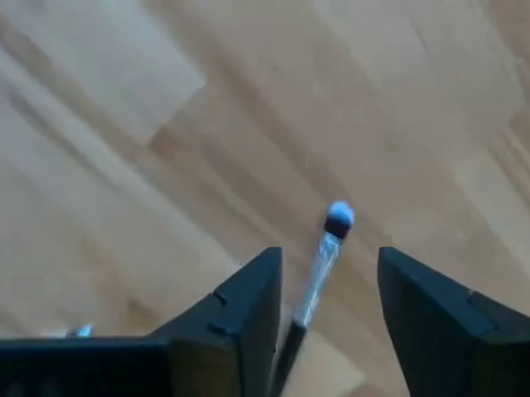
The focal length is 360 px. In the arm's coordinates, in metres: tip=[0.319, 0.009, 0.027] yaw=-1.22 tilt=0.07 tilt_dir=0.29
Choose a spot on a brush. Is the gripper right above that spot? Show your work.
Brush: pixel (321, 259)
Going straight down, the gripper lands at: (326, 223)
Gap right in the picture ~ -0.001 m
Gap up in the picture ~ -0.015 m
Picture right, in the arm's axes = (cos(yaw), sin(yaw)) = (cos(-1.22), sin(-1.22)) = (0.344, -0.939)
Picture up, in the arm's axes = (-sin(yaw), cos(yaw)) = (0.939, 0.344)
Move = gap right * picture right + gap up * picture up = -0.001 * (0.344, -0.939) + (-0.015) * (0.939, 0.344) = (-0.014, -0.004) m
Goal = tip + move = (0.319, 0.009) + (-0.014, -0.004) = (0.305, 0.005) m
Distance to move = sqrt((-0.014)**2 + (-0.004)**2) = 0.015 m
Lined up (within 0.02 m)? 0.015 < 0.02, so yes
